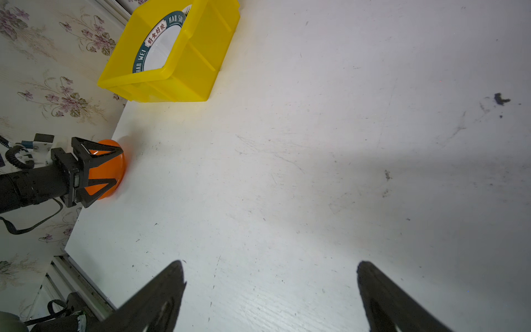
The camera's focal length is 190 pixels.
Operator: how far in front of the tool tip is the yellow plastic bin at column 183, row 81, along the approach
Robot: I'd say 302 millimeters.
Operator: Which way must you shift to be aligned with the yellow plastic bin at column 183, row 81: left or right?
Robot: I'm going with left.
